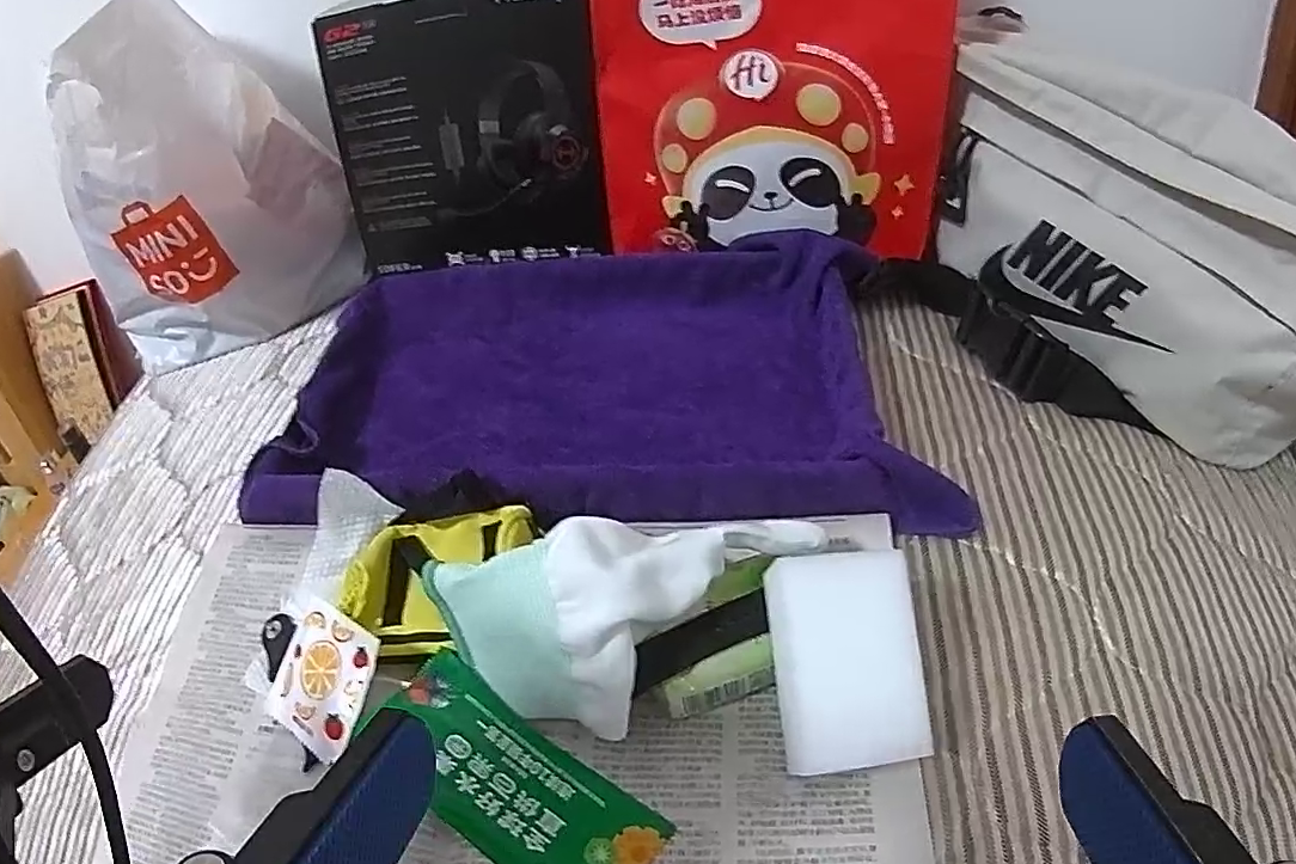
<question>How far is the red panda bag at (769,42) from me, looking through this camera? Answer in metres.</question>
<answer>0.396</answer>
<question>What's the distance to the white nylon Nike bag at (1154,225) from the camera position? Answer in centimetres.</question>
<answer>35.1</answer>
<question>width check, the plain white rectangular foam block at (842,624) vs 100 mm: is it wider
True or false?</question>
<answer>False</answer>
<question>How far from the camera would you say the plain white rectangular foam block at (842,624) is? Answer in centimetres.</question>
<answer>26.8</answer>
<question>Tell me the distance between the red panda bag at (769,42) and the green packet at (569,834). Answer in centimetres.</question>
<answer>44.5</answer>
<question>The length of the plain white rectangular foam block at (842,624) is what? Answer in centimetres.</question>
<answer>8.0</answer>
